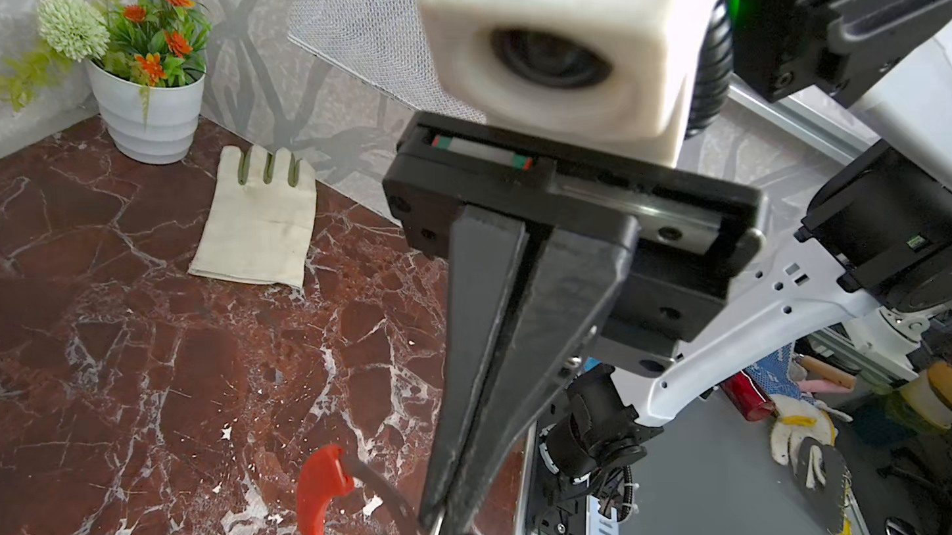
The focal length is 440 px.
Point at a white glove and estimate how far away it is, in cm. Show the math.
Pixel: (259, 222)
Edge pixels: (211, 206), (313, 226)
Size in the image = sqrt((313 - 211)^2 + (226 - 206)^2) = 104 px
Physical size ≈ 13.3 cm
Depth = focal length * physical size / size in the image = 440 * 13.3 / 104 = 56.3 cm
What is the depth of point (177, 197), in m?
0.580
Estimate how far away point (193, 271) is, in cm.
52.0
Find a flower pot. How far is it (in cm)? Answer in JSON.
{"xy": [157, 116], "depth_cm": 53.6}
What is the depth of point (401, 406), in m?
0.520
